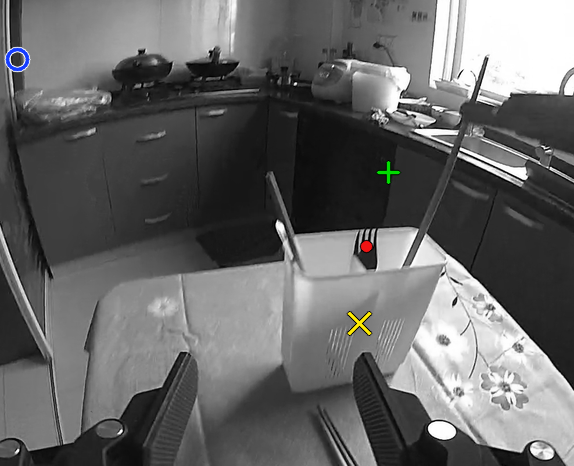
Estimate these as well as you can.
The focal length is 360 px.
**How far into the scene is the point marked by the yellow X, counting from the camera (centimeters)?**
30.9

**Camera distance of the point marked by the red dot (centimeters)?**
33.9

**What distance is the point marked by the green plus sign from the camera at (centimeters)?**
123.2

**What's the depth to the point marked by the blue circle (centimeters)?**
135.9

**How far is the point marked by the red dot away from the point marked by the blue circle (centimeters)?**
208.1

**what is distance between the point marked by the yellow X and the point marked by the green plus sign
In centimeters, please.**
101.5

